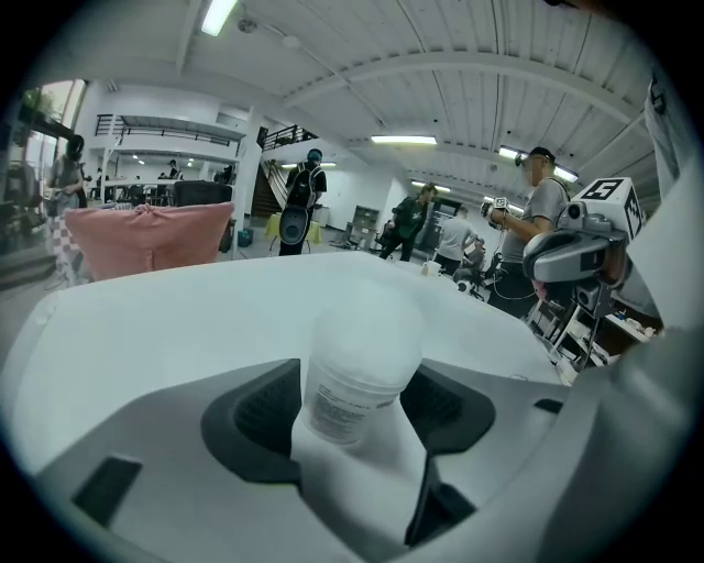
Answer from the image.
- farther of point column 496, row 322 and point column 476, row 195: point column 476, row 195
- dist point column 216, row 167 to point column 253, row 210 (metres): 3.3
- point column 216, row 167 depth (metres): 5.1
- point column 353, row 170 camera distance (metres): 4.8
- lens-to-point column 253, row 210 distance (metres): 4.9
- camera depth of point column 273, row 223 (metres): 2.7
